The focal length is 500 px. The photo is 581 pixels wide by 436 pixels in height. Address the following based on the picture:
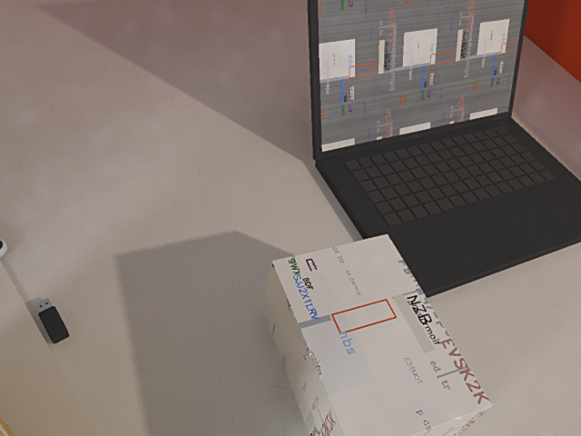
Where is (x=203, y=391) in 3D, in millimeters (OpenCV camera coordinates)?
(-75, 150, 430)

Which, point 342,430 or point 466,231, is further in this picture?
point 466,231

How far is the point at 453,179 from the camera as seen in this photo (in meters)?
0.631

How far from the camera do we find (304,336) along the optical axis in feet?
1.249

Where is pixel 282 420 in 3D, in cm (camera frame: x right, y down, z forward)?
(-0.7, 17.1, 42.2)

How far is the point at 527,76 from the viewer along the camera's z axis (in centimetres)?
84.8

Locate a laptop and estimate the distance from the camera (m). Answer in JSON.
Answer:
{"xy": [435, 135], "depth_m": 0.689}

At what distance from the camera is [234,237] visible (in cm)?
54.5

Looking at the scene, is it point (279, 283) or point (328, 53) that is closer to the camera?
point (279, 283)

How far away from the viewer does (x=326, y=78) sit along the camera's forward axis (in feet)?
1.925

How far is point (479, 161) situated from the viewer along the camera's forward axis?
662 millimetres

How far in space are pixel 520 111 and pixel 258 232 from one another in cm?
48.8

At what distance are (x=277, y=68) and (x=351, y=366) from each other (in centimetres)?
53.4

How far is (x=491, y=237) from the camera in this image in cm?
57.4

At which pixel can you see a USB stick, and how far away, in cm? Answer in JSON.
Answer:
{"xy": [52, 321], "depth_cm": 44.7}

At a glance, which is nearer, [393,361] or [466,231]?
[393,361]

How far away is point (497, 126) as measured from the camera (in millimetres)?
720

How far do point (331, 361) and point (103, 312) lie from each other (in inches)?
9.02

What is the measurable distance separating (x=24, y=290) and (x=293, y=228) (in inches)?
10.96
